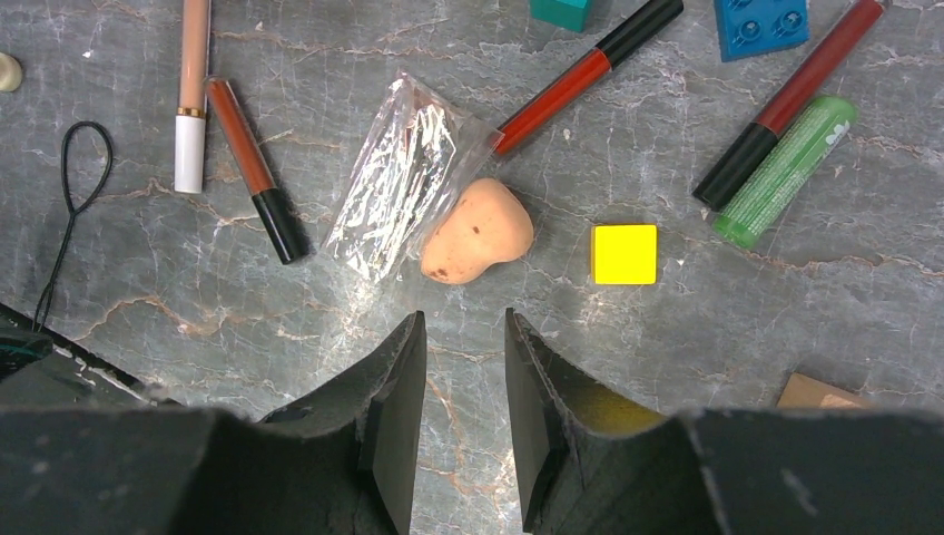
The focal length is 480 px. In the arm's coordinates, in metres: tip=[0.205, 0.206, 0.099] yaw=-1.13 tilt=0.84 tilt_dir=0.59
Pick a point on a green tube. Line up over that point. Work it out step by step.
Green tube: at (817, 130)
Going straight down, the gripper lands at: (498, 292)
Offset right in the picture ≈ 0.133 m
Offset up in the picture ≈ 0.070 m
Picture right, in the arm's axes = (cos(yaw), sin(yaw)) = (cos(-1.13), sin(-1.13)) = (0.427, -0.904)
Picture up, in the arm's axes = (-sin(yaw), cos(yaw)) = (0.904, 0.427)
Move = offset right · picture right + offset up · picture up = 0.133 · (0.427, -0.904) + 0.070 · (0.904, 0.427) = (0.120, -0.090) m
Target = tip + move = (0.205, 0.206) + (0.120, -0.090) = (0.325, 0.116) m
Distance to move = √(0.120² + (-0.090)²) = 0.150 m
Lined up before the move (within 0.02 m)? 0.150 ≥ 0.02, so no
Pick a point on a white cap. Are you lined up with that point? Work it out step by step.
White cap: at (192, 125)
Going straight down, the gripper lands at: (498, 292)
Offset right in the picture ≈ -0.158 m
Offset up in the picture ≈ 0.085 m
Picture right, in the arm's axes = (cos(yaw), sin(yaw)) = (cos(-1.13), sin(-1.13)) = (0.427, -0.904)
Picture up, in the arm's axes = (-sin(yaw), cos(yaw)) = (0.904, 0.427)
Move = offset right · picture right + offset up · picture up = -0.158 · (0.427, -0.904) + 0.085 · (0.904, 0.427) = (0.009, 0.179) m
Target = tip + move = (0.205, 0.206) + (0.009, 0.179) = (0.214, 0.385) m
Distance to move = √(0.009² + 0.179²) = 0.179 m
Lined up (within 0.02 m)? 0.179 ≥ 0.02, so no
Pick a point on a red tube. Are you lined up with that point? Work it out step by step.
Red tube: at (591, 67)
Going straight down, the gripper lands at: (498, 292)
Offset right in the picture ≈ 0.043 m
Offset up in the picture ≈ 0.101 m
Picture right, in the arm's axes = (cos(yaw), sin(yaw)) = (cos(-1.13), sin(-1.13)) = (0.427, -0.904)
Picture up, in the arm's axes = (-sin(yaw), cos(yaw)) = (0.904, 0.427)
Move = offset right · picture right + offset up · picture up = 0.043 · (0.427, -0.904) + 0.101 · (0.904, 0.427) = (0.110, 0.004) m
Target = tip + move = (0.205, 0.206) + (0.110, 0.004) = (0.315, 0.210) m
Distance to move = √(0.110² + 0.004²) = 0.110 m
Lined up (within 0.02 m)? 0.110 ≥ 0.02, so no
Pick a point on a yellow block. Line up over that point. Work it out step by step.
Yellow block: at (620, 242)
Going straight down, the gripper lands at: (498, 292)
Offset right in the picture ≈ 0.054 m
Offset up in the picture ≈ 0.024 m
Picture right, in the arm's axes = (cos(yaw), sin(yaw)) = (cos(-1.13), sin(-1.13)) = (0.427, -0.904)
Picture up, in the arm's axes = (-sin(yaw), cos(yaw)) = (0.904, 0.427)
Move = offset right · picture right + offset up · picture up = 0.054 · (0.427, -0.904) + 0.024 · (0.904, 0.427) = (0.045, -0.039) m
Target = tip + move = (0.205, 0.206) + (0.045, -0.039) = (0.250, 0.167) m
Distance to move = √(0.045² + (-0.039)²) = 0.060 m
Lined up before the move (within 0.02 m)? 0.060 ≥ 0.02, so no
